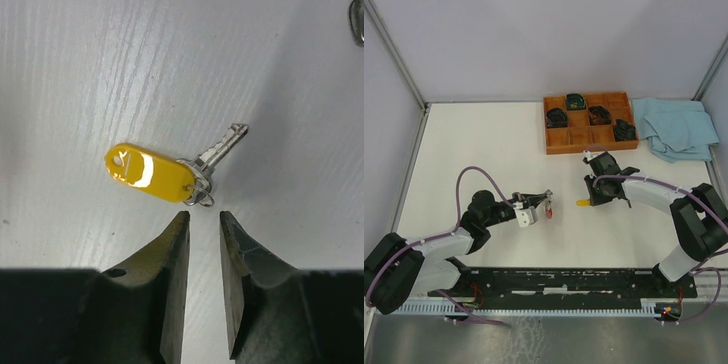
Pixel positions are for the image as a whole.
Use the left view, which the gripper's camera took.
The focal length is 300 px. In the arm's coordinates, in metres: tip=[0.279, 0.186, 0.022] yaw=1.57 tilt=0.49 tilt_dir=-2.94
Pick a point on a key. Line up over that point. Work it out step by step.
Key: at (152, 174)
Spot straight below the gripper: (207, 204)
Offset right in the image ≈ -0.029 m
Offset up in the image ≈ 0.018 m
Image right, in the arm's axes = (cos(yaw), sin(yaw)) = (cos(1.57), sin(1.57)) = (0.001, 1.000)
Image up, in the arm's axes = (-sin(yaw), cos(yaw)) = (-1.000, 0.001)
Move = offset right × image right + offset up × image up = -0.029 × (0.001, 1.000) + 0.018 × (-1.000, 0.001) = (-0.018, -0.029) m
New position = tip + move = (0.279, 0.186) + (-0.018, -0.029) = (0.261, 0.157) m
Distance to move = √((-0.018)² + (-0.029)²) = 0.034 m
Lined up already (within 0.02 m)? 0.034 ≥ 0.02, so no
